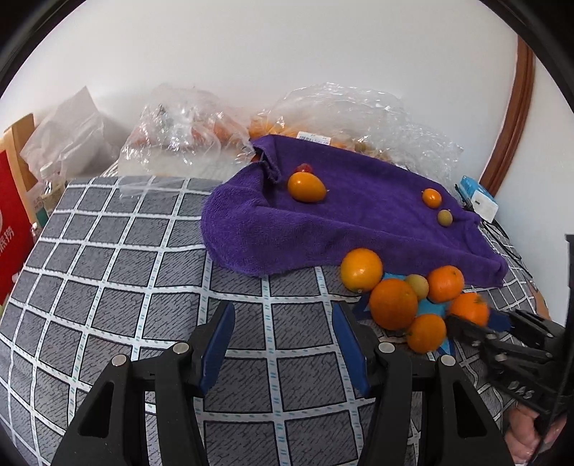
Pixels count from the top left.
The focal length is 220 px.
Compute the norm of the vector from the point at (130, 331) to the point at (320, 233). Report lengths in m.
They're about 0.147 meters apart.
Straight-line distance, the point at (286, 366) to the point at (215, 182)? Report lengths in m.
I'd say 0.197 meters.
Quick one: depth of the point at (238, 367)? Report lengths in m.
That's 0.109 meters.
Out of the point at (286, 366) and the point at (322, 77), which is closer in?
The point at (286, 366) is in front.
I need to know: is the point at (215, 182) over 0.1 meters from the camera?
Yes
